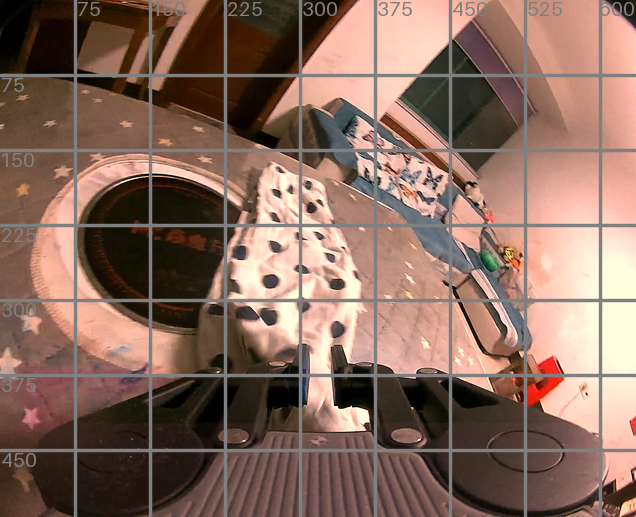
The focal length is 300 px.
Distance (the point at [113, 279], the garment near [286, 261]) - 0.210m
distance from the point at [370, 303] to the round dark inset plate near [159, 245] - 0.305m
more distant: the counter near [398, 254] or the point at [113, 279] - the counter near [398, 254]
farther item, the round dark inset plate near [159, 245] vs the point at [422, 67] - the point at [422, 67]
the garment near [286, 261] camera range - 0.370m
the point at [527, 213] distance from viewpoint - 2.815m
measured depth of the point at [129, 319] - 0.212m
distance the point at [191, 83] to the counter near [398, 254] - 2.230m
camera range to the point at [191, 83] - 1.783m
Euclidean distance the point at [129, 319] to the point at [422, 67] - 2.574m
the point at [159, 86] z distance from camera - 1.586m
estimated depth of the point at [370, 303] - 0.444m
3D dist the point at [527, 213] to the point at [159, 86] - 3.904m
